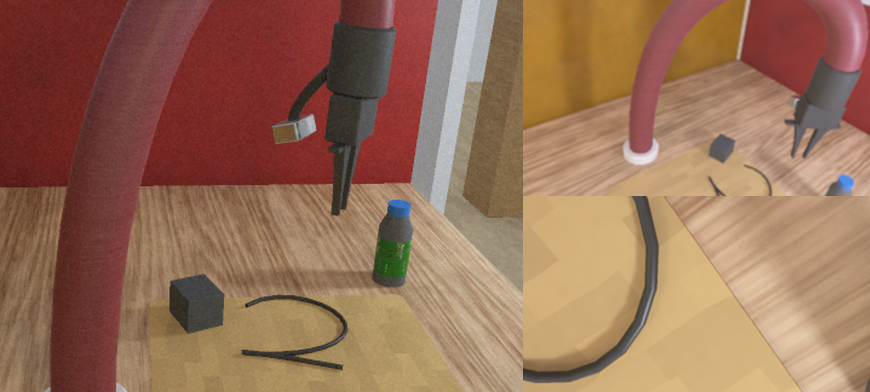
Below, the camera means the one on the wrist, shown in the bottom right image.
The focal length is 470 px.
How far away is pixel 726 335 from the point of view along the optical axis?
218 millimetres

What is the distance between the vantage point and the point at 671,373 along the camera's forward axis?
0.229 metres

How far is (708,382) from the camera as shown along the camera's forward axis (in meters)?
0.228

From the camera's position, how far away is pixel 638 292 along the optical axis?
0.709ft

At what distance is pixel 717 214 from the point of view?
201 mm

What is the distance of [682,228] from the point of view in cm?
20.3

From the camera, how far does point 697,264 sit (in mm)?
208

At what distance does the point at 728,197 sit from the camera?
197mm

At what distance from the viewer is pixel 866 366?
0.217 m
